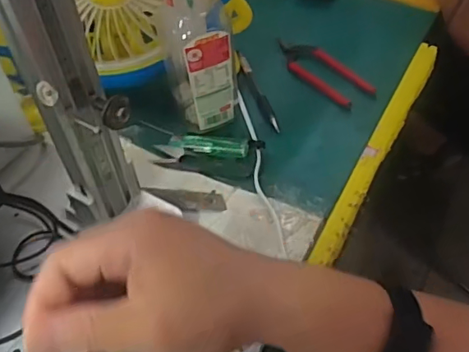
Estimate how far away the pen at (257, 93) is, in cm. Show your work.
Edges: (235, 51), (279, 133)
True size parallel to the image plane ≈ 10.1 cm
Apparent size = √((279 - 235)² + (133 - 51)²) = 93 px
Focal length ≈ 520 px
Depth = focal length × true size / apparent size = 520 × 10.1 / 93 = 56.5 cm
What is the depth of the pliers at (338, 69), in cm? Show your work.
Edges: (292, 44), (371, 97)
True size parallel to the image plane ≈ 10.9 cm
Apparent size = √((371 - 292)² + (97 - 44)²) = 95 px
Depth = focal length × true size / apparent size = 520 × 10.9 / 95 = 59.7 cm
